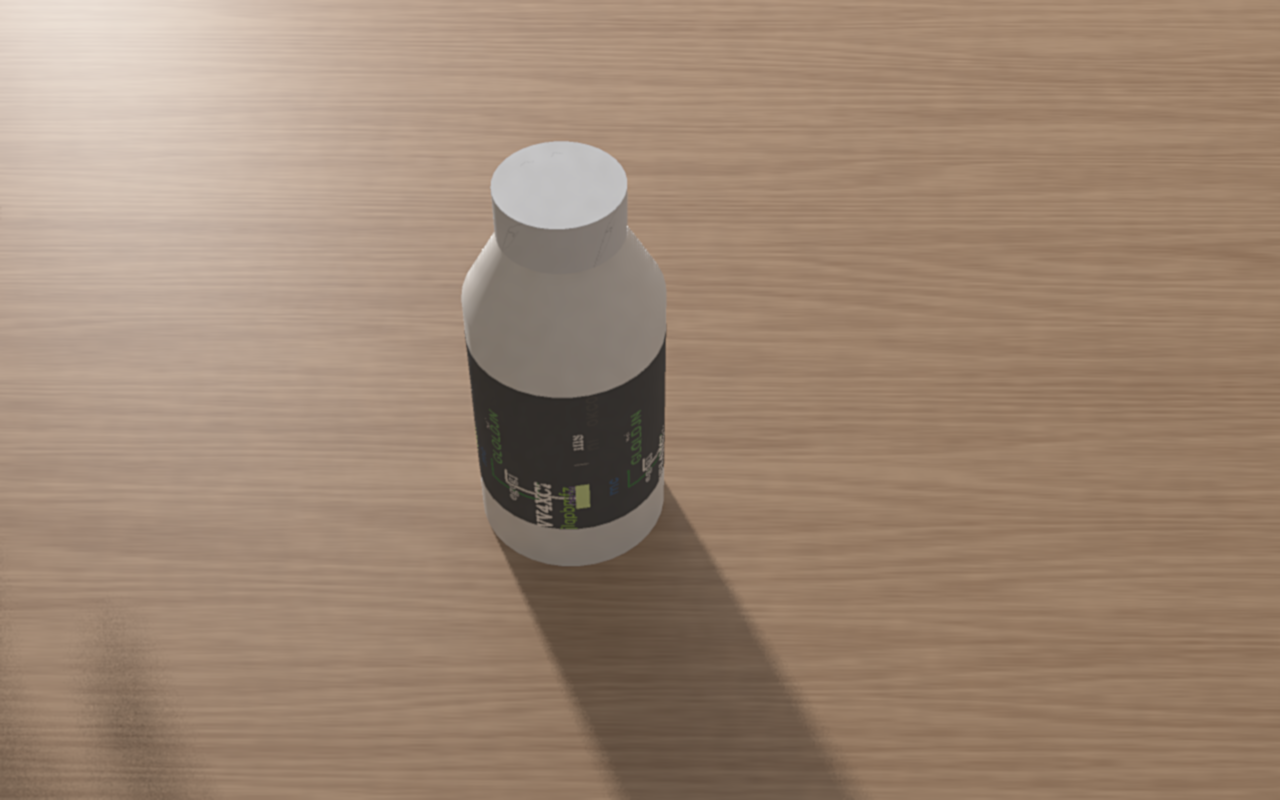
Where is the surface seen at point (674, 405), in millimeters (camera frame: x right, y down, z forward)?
(10, 2, 467)

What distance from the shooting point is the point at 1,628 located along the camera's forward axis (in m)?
0.415

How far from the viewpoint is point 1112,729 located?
0.395 metres

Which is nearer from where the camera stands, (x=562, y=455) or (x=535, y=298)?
(x=535, y=298)

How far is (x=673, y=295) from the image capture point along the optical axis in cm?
49.7

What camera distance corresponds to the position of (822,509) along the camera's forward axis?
1.447ft

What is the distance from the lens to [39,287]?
500 mm

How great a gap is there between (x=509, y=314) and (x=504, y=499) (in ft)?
0.206

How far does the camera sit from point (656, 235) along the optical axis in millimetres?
515

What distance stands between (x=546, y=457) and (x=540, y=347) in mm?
35

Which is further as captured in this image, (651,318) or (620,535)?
(620,535)

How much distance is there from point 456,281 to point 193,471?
0.326 feet

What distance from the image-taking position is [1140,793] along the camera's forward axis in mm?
383

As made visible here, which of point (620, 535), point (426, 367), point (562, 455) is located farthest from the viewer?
point (426, 367)

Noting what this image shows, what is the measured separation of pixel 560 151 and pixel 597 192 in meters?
0.017

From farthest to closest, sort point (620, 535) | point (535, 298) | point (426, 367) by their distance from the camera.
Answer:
point (426, 367), point (620, 535), point (535, 298)

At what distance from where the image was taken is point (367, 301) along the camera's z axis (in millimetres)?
495

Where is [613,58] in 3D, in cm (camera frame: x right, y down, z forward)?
(-0.9, -11.8, 57.9)

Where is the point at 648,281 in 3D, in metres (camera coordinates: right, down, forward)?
(0.002, -0.027, 0.383)

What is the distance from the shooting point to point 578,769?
388mm

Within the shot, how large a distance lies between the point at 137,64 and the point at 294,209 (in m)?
0.101

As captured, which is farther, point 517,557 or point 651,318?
point 517,557
